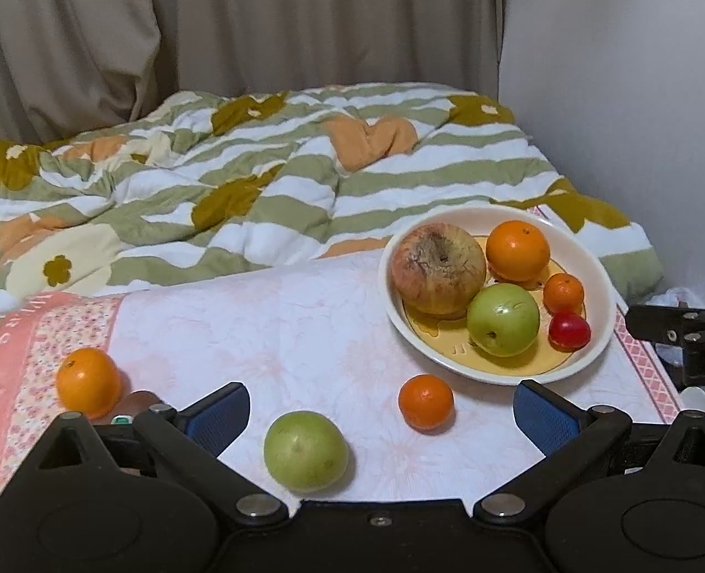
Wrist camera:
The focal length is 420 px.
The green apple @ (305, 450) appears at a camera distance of 8.8 inches.
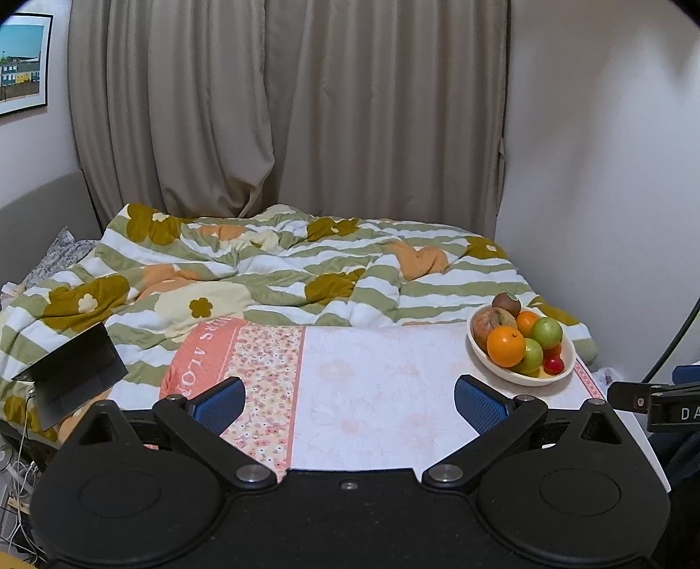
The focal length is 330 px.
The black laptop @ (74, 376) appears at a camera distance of 23.6 inches.
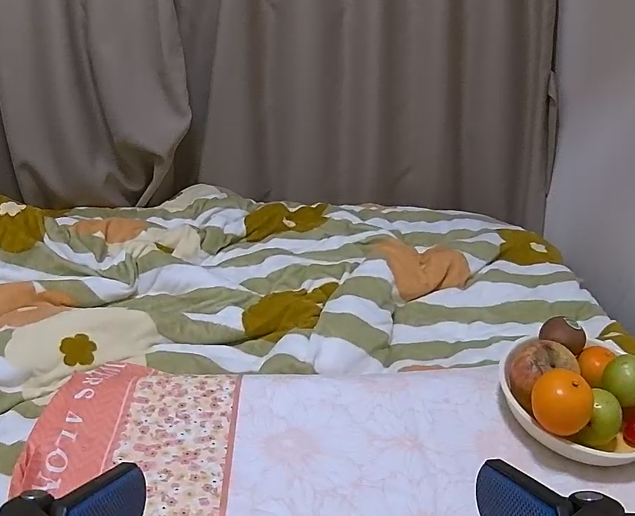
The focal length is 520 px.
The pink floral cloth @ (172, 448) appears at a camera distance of 16.5 inches.
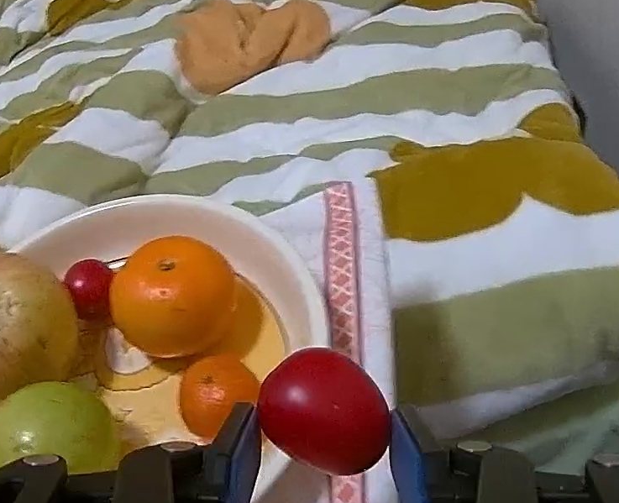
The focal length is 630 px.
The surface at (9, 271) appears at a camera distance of 10.1 inches.
